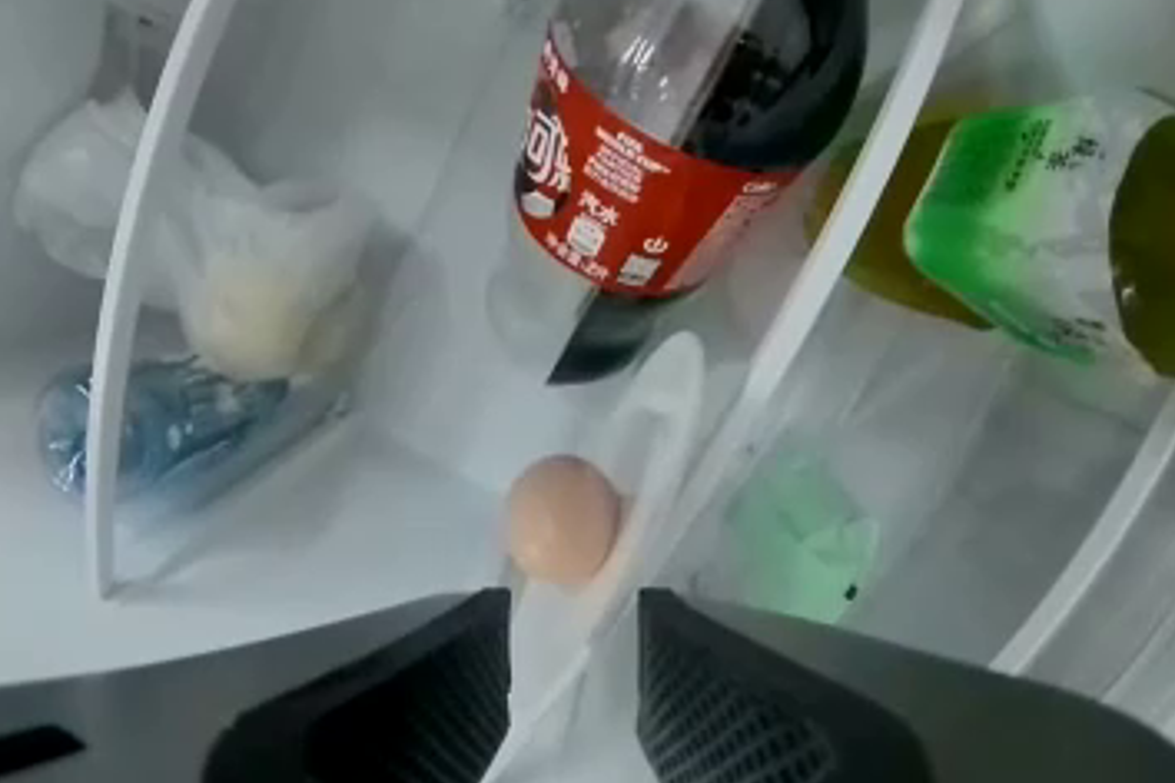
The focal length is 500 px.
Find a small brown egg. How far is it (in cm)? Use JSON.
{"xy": [559, 515], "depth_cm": 15.7}
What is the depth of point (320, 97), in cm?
37.8
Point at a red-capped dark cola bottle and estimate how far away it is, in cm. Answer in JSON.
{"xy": [682, 154], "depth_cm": 13.7}
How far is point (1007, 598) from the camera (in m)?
0.293
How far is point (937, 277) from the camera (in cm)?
19.6
